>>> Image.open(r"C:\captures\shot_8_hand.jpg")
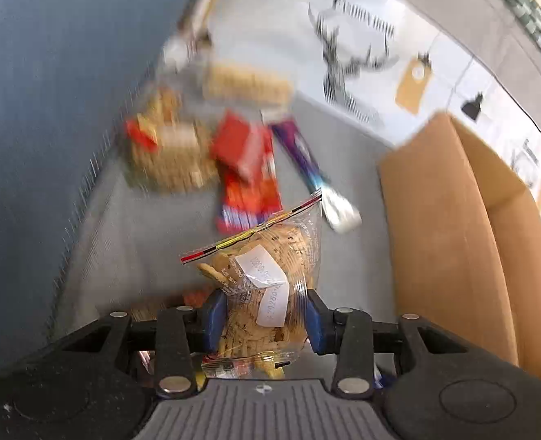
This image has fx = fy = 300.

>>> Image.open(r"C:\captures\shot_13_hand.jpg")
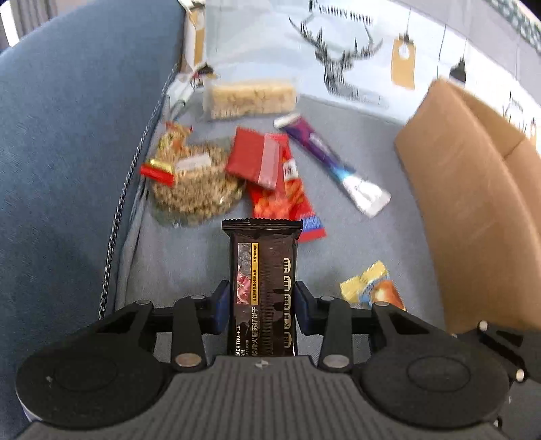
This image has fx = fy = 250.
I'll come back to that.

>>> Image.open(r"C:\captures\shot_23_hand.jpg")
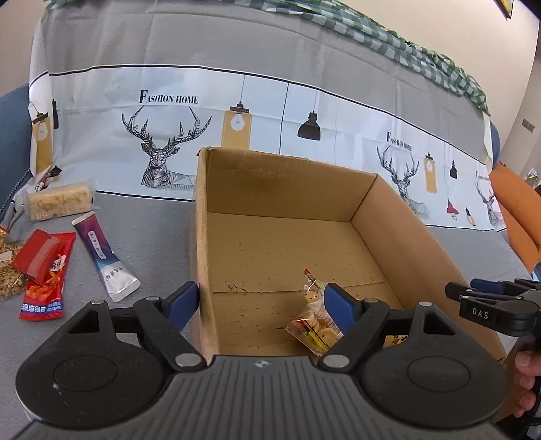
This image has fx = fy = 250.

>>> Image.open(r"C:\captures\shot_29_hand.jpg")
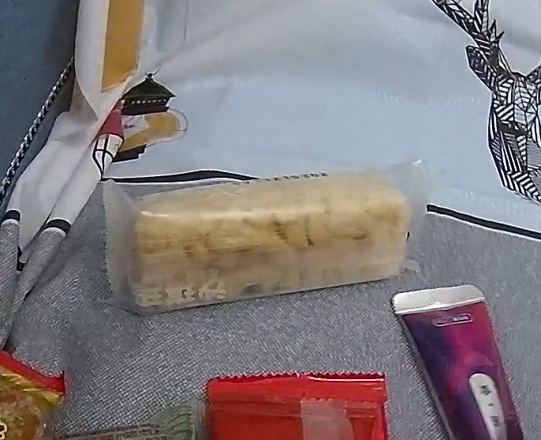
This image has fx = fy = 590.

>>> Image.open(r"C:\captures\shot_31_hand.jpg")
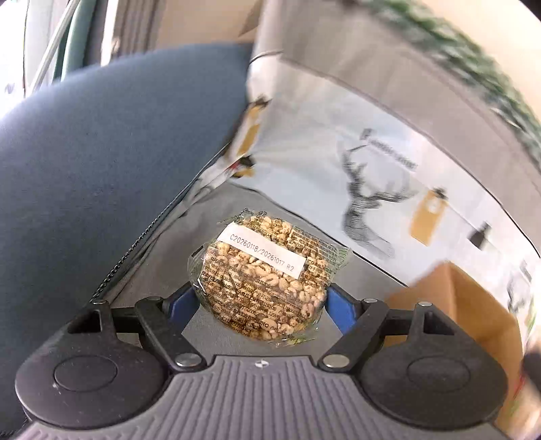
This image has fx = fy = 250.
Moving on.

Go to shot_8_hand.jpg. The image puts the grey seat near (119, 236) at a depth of 216 mm.
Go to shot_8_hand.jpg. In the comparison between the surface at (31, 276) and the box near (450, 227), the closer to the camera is the surface at (31, 276).
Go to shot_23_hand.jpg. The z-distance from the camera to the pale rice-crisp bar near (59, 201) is 283 mm.
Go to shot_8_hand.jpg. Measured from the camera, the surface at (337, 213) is 325 mm away.
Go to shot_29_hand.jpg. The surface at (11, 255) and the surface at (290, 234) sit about 113 mm from each other.
